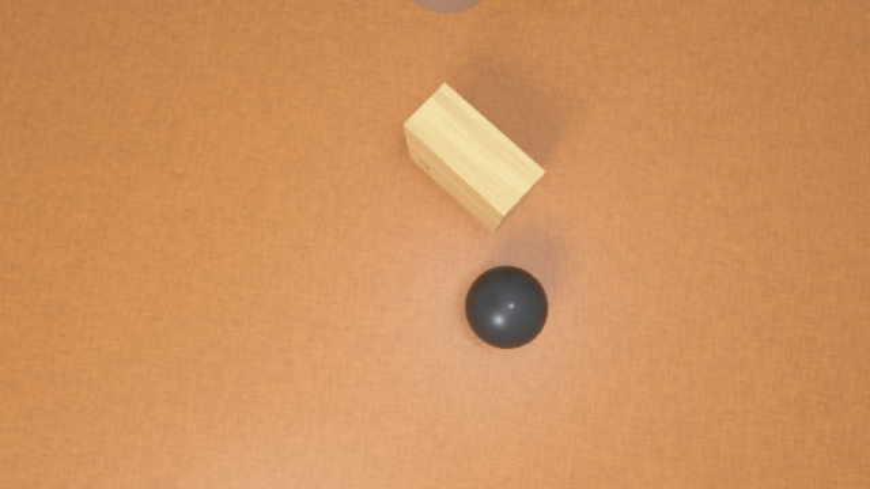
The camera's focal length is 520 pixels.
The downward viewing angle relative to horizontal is 82°.
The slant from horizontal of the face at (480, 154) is 0°.
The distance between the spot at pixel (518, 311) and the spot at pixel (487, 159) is 0.115 m.
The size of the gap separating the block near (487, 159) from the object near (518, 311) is 0.032 m.
